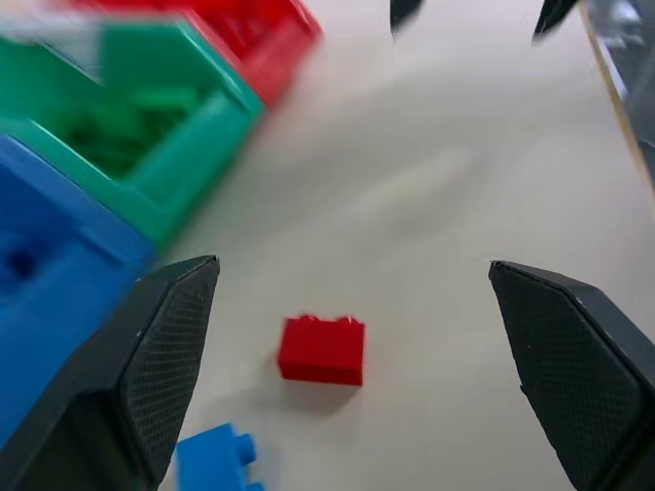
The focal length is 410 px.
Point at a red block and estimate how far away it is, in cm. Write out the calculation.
Position in the image: (321, 350)
Endpoints: (280, 347), (363, 351)
Apparent size = sqrt((363 - 280)^2 + (351 - 347)^2) = 83 px
Real size ≈ 3.1 cm
Distance = focal length * real size / apparent size = 410 * 3.1 / 83 = 15.3 cm
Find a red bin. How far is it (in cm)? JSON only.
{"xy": [264, 38], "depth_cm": 28.7}
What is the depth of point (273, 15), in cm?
30.8
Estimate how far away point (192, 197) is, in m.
0.203
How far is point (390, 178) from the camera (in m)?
0.227
